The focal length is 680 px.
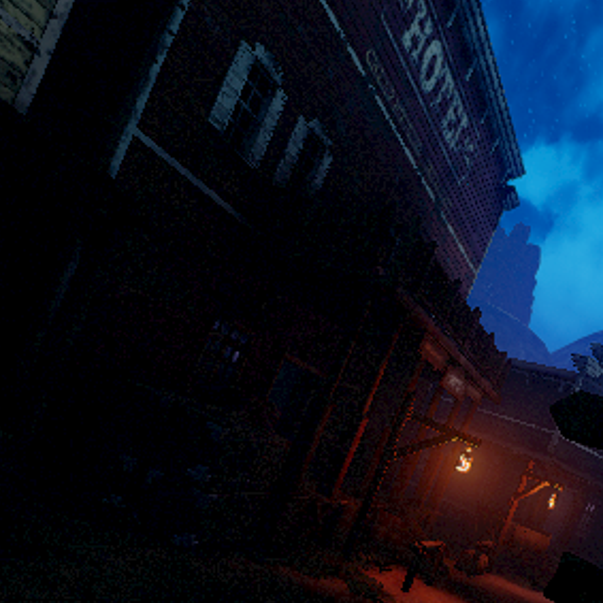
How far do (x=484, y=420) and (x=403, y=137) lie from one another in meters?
14.8

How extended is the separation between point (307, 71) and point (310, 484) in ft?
24.9

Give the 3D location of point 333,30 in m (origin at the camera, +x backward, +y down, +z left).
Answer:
(-13.62, -4.76, -0.76)

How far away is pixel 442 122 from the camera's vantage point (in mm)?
18453

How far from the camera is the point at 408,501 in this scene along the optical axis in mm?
18178

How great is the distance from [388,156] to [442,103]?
8.96 ft

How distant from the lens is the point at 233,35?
11.6m

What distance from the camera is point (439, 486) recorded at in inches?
750

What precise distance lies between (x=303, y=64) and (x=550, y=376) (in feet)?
56.3

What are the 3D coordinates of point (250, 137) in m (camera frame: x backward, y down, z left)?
(-12.52, -2.63, 0.71)

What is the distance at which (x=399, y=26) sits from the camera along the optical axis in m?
15.5

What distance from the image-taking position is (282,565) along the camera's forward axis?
33.2 feet

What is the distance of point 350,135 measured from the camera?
49.2 ft

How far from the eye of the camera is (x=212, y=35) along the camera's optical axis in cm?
1124

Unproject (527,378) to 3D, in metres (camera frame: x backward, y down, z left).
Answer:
(-26.61, 3.12, -9.30)

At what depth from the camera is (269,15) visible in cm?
1212
